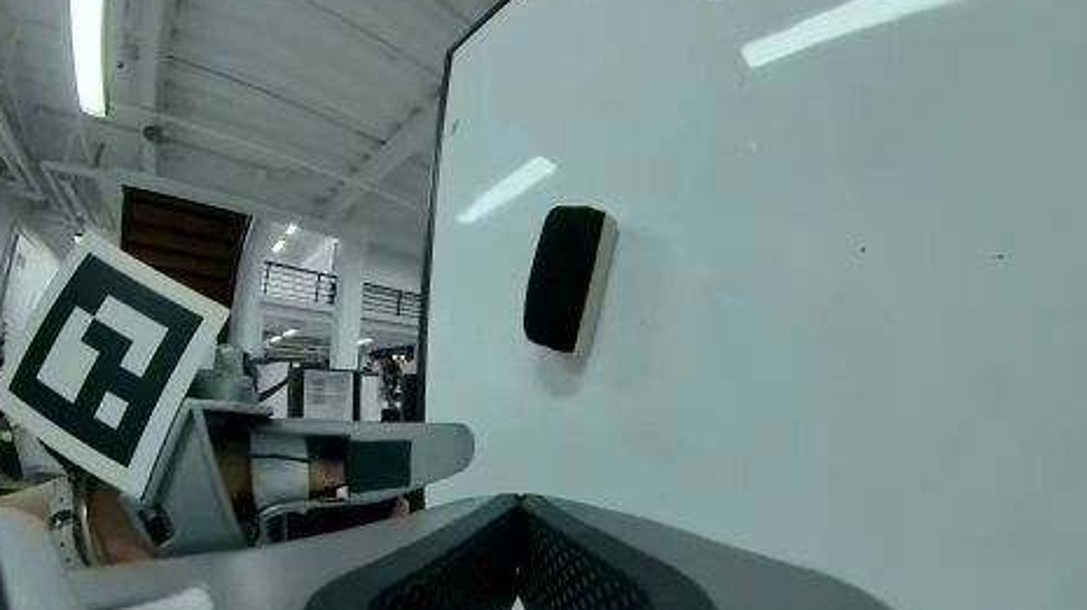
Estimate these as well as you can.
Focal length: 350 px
* **real length of the eraser (centimetres):** 10.4
* **required jaw opening for the eraser (centimetres):** 5.9
* **distance camera to the eraser (centimetres):** 24.3
